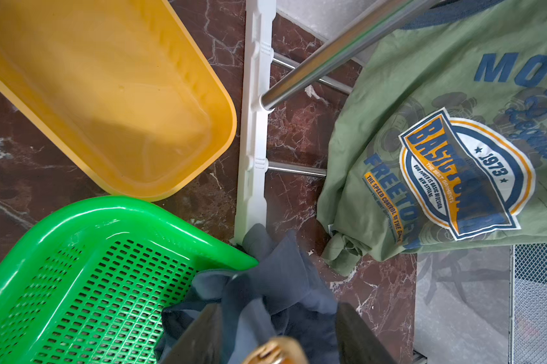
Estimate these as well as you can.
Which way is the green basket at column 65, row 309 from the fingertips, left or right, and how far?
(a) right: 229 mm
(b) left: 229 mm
b

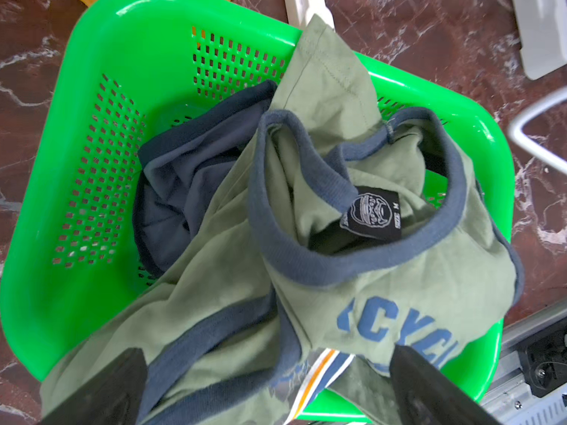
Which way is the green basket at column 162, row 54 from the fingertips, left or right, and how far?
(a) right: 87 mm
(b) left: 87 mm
b

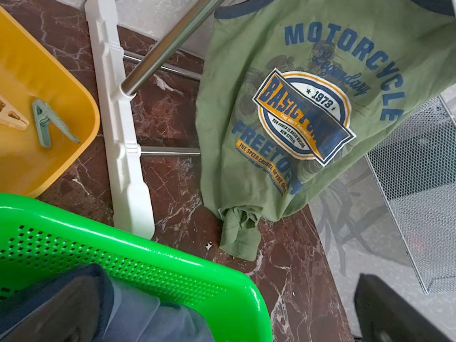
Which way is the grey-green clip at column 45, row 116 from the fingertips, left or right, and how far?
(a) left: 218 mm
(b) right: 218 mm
a

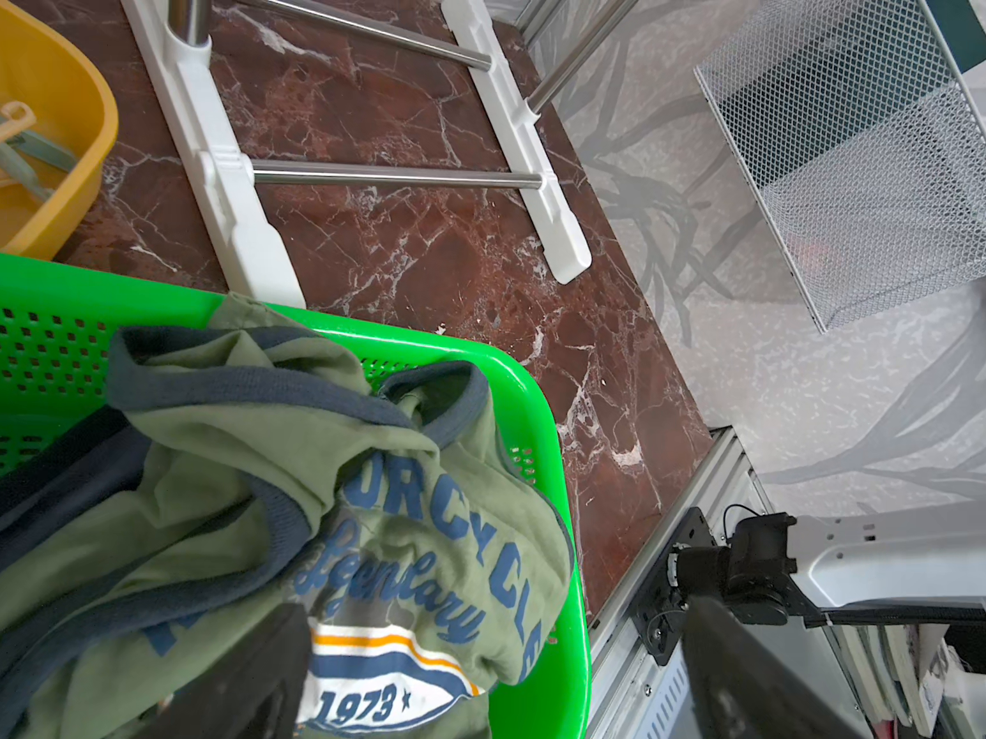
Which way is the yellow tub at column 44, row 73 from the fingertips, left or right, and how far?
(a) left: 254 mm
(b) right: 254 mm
a

